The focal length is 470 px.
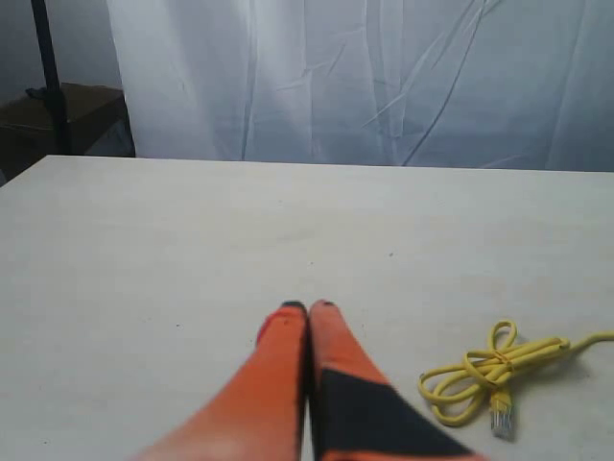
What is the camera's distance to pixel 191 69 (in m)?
0.787

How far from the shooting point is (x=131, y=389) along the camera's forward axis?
34.1 cm

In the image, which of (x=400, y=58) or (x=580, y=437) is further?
(x=400, y=58)

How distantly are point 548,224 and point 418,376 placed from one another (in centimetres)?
30.0

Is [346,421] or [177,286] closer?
[346,421]

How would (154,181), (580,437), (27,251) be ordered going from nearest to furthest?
(580,437) → (27,251) → (154,181)

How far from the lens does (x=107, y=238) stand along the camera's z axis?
1.694 ft

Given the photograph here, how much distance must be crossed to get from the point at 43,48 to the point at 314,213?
1.787ft

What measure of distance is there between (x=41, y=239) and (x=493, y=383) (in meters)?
0.461

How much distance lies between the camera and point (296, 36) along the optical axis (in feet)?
2.495

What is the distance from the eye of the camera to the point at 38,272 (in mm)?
461

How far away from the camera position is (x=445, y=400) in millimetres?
322

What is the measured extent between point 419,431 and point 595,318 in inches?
16.61

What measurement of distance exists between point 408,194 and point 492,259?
0.516ft

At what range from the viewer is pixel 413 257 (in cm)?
48.8

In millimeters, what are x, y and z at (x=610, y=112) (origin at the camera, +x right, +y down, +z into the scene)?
(505, -160, 790)

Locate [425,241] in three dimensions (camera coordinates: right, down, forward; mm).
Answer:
(131, 35, 516)

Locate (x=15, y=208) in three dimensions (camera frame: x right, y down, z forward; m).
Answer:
(-0.347, -0.001, 0.573)

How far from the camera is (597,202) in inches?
23.68

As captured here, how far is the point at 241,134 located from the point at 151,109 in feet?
0.522

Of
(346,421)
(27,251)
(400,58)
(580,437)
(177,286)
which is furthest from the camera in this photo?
(400,58)

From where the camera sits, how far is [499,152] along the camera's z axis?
83.7 cm

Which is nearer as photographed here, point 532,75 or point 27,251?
point 27,251
